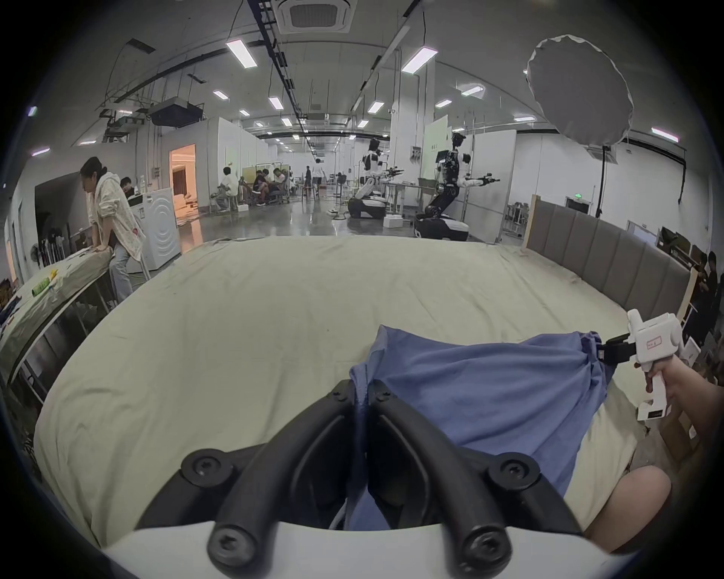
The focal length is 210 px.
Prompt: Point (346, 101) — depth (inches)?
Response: Roughly 235.6in

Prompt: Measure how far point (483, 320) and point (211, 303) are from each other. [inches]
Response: Roughly 24.3in

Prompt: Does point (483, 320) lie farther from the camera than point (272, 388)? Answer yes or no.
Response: Yes

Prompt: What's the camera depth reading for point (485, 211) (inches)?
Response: Roughly 109.8in

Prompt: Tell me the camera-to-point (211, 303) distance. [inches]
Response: Roughly 16.5in

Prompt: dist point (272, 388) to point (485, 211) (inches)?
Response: Roughly 137.8in

